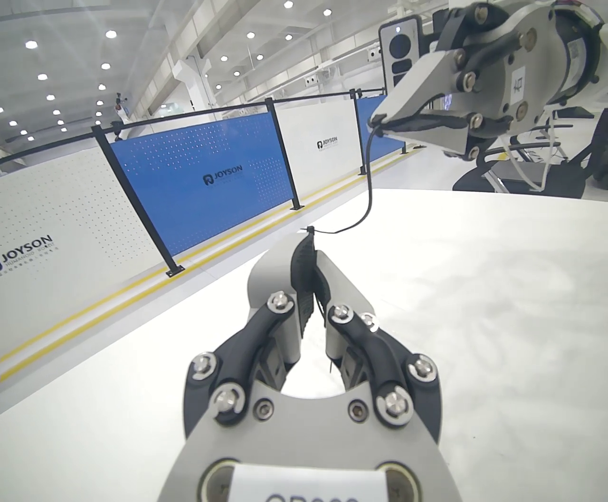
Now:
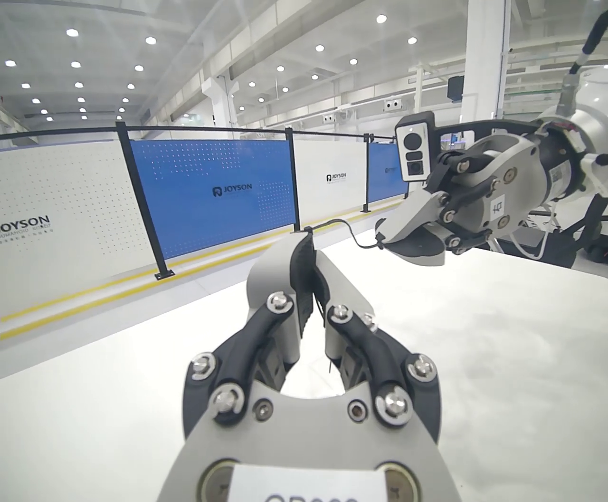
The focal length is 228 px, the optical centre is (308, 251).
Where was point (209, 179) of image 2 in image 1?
[199, 168]
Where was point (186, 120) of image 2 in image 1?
[165, 111]
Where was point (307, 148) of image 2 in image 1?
[292, 116]
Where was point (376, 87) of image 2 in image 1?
[356, 36]
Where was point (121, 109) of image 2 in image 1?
[98, 113]
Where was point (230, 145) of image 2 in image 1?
[214, 127]
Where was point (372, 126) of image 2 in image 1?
[358, 80]
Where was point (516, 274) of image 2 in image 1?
[527, 208]
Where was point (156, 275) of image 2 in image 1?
[168, 273]
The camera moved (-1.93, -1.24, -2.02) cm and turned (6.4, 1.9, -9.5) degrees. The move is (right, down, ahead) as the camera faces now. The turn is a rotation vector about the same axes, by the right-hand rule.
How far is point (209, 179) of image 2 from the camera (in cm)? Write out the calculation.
Match in image 1: (199, 168)
Lens distortion: small
Corrected for the turn = (199, 168) rotated by (-6.4, -1.9, 9.5) degrees = (207, 178)
Shift in x = 207 − 209 = -2 px, too small to triangulate
Depth by eye ≈ 191.7 cm
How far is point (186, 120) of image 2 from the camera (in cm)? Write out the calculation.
Match in image 1: (165, 111)
Lens distortion: too large to triangulate
Depth by eye ≈ 572.2 cm
